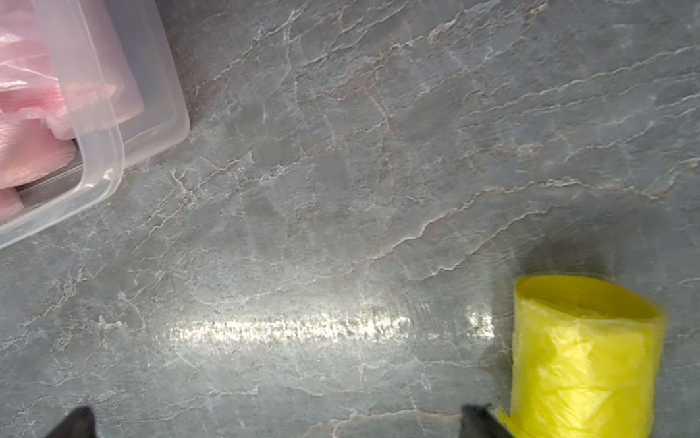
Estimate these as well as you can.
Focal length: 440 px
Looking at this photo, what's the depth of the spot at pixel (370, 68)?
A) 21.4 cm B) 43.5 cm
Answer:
A
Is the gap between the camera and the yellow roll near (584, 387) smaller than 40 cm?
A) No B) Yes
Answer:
B
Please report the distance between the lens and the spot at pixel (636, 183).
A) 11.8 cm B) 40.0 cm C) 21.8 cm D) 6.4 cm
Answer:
C
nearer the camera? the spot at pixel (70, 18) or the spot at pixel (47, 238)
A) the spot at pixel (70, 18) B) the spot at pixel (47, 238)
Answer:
A
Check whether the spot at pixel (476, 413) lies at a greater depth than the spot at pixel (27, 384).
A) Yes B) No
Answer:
B
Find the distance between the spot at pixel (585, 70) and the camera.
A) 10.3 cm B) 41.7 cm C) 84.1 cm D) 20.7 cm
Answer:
D
